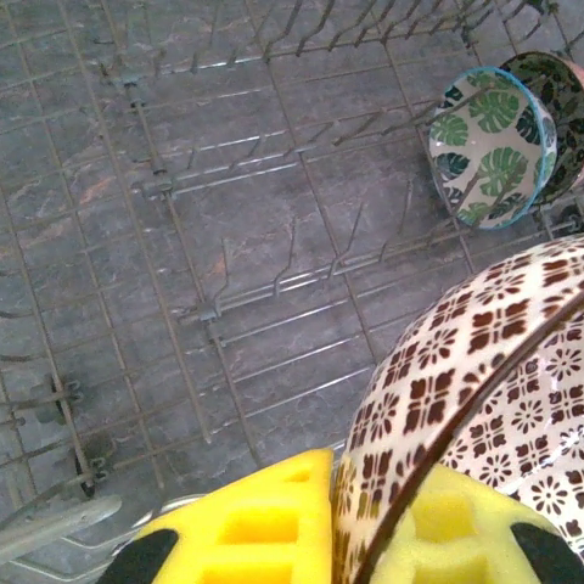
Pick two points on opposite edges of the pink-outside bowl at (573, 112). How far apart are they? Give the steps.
Actual size ≈ 10.2 cm
Edges: (545, 52), (578, 187)
Size in the image = √((578 - 545)² + (187 - 52)²) = 139 px
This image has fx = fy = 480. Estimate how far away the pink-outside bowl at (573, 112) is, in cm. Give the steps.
Depth = focal length × actual size / size in the image = 480 × 10.2 / 139 = 35.2 cm
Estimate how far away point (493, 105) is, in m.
0.39
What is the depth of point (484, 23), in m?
0.50
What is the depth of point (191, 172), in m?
0.39
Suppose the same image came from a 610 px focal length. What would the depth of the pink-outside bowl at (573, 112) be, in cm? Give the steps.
Depth = focal length × actual size / size in the image = 610 × 10.2 / 139 = 44.8 cm
